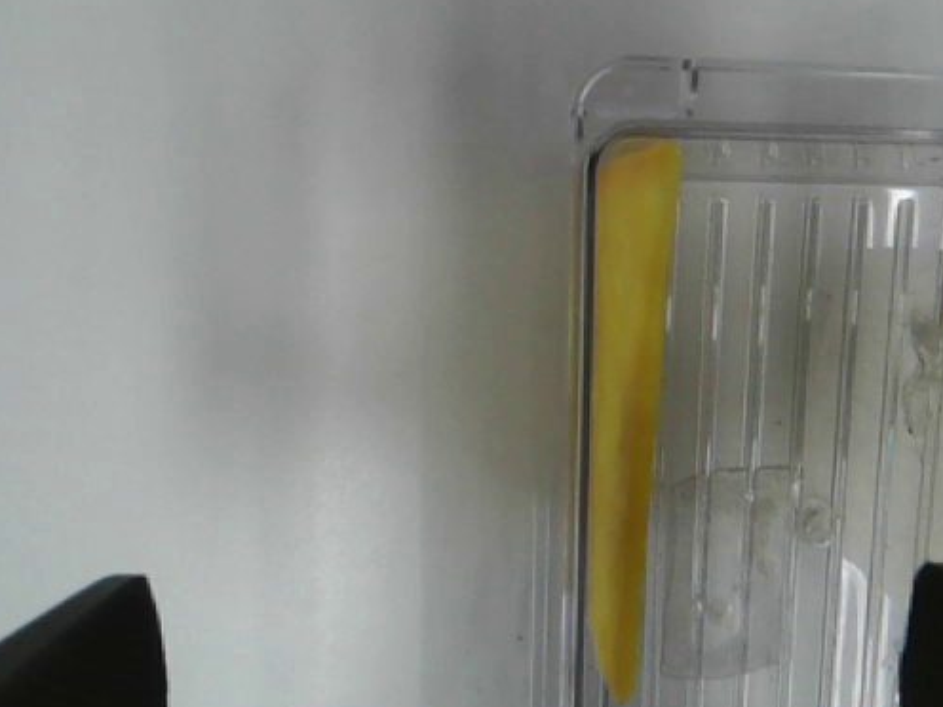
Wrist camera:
In order to align with the cheese slice seen at (641, 175), should the arm translate left or right? Answer in a sentence. I'm going with right.
I'd like to know the vertical offset, gripper frame, from my fingers' line to the cheese slice seen at (641, 175). Answer in cm. Answer in a sentence. Go 5.2 cm up.
